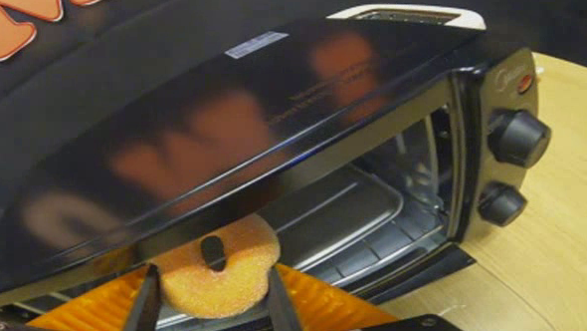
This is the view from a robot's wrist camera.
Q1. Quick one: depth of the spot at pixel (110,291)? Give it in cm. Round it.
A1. 10

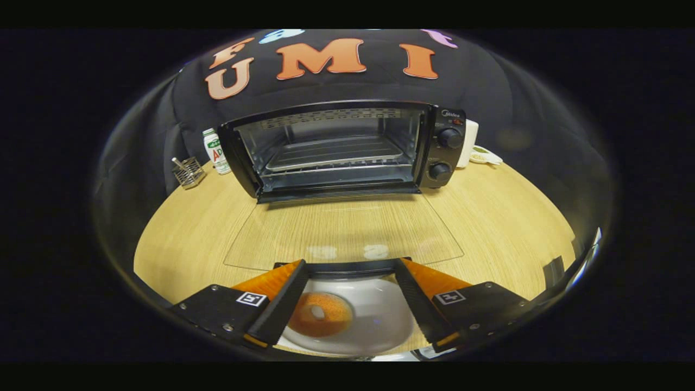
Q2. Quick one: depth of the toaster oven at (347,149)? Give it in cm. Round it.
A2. 32

